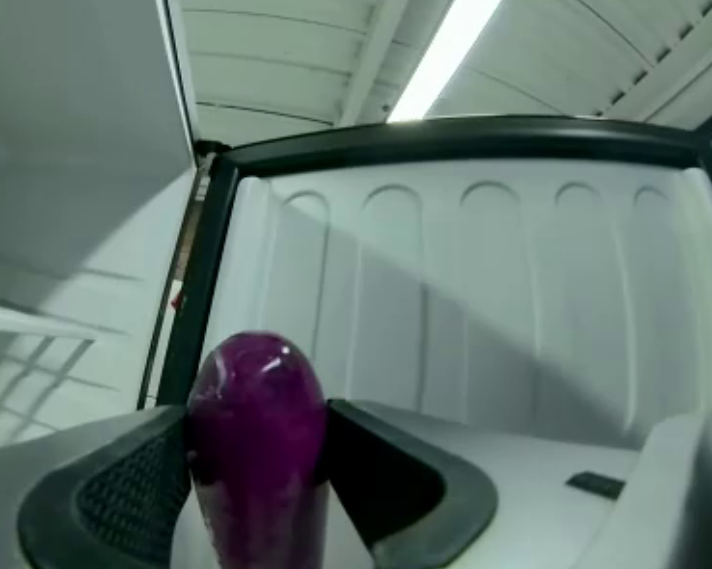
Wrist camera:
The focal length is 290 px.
From where the camera sits, does the purple eggplant at (259,492) lie nearer than point (72,130)? yes
Tell me the distance from the viewpoint to point (300,431). (in centimetres) Round it. Number only. 8
Point (209,29) is how far from the camera, in centimetres? Round it. Number only. 125
the depth at point (491,409), in centimetres? Round it. Number only. 15
Relative to the camera, is point (492,157) nearer than point (523,334)? no
Tell me the distance from the camera to point (273,83). (in centimetres) Round it. Number only. 173
Now find how far the purple eggplant at (259,492) is from point (72,130). (in centimetres) Round it. Number only. 25
